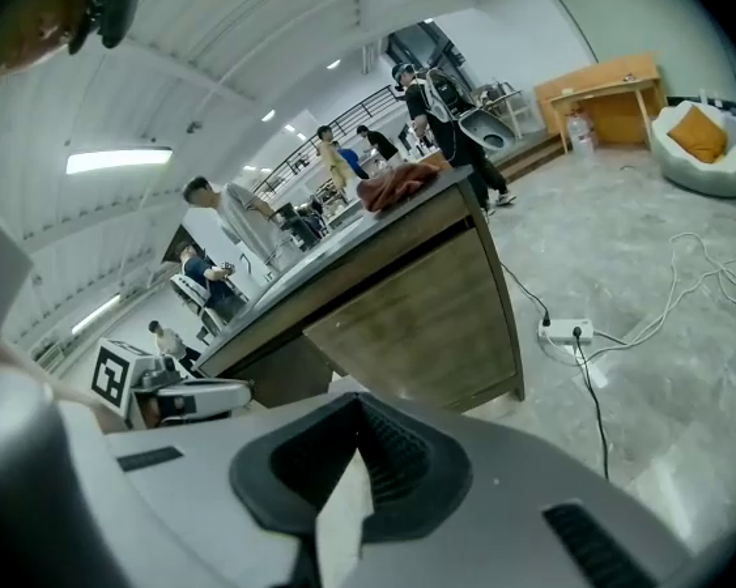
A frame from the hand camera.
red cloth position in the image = (395, 186)
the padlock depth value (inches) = No padlock visible.
